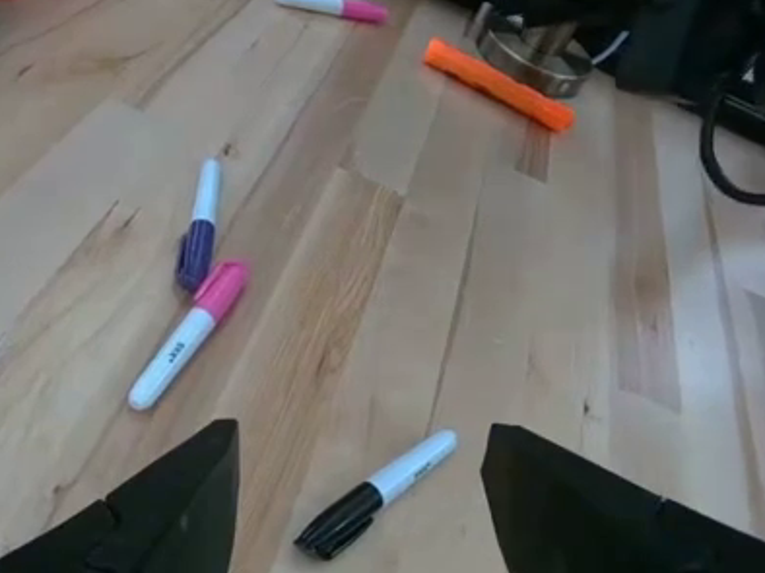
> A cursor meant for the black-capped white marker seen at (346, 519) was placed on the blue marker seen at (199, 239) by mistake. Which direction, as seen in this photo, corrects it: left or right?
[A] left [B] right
B
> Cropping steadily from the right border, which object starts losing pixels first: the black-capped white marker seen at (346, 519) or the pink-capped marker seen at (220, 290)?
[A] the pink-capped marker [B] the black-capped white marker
B
